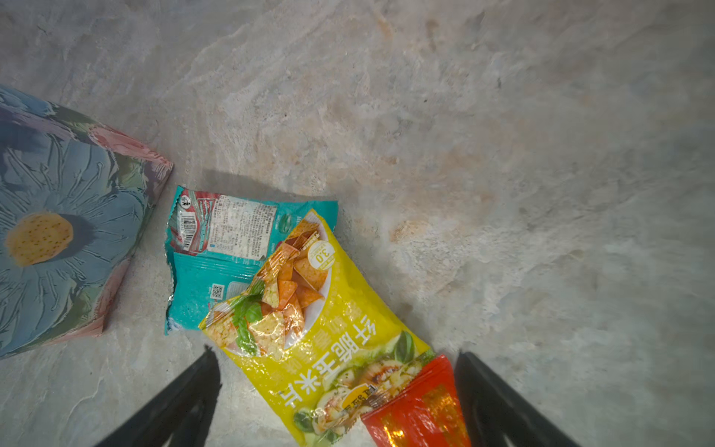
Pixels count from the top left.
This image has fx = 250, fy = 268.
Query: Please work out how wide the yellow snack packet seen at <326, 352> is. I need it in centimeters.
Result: 11.3
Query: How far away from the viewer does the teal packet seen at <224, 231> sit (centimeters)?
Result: 23.0
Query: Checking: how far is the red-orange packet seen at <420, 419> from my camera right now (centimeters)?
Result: 19.5
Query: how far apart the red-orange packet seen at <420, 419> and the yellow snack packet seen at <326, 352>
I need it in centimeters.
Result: 9.1
